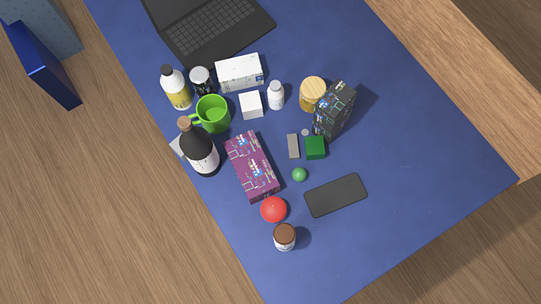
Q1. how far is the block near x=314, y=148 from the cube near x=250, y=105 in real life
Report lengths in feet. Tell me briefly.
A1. Somewhere around 0.7 ft.

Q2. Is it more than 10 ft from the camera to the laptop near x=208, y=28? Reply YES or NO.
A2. NO

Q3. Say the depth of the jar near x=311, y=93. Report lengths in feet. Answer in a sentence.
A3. The camera is 3.9 ft from the jar near x=311, y=93.

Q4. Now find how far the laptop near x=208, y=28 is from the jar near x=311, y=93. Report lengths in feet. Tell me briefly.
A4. ~1.4 ft

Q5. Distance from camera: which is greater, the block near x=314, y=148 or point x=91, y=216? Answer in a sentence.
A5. Point x=91, y=216 is the more distant one.

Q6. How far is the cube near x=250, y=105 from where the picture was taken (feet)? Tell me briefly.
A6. Depth: 4.0 ft.

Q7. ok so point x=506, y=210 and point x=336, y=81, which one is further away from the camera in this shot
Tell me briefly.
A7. Point x=506, y=210, I'd say.

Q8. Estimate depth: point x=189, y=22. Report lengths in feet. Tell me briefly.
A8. About 4.5 ft.

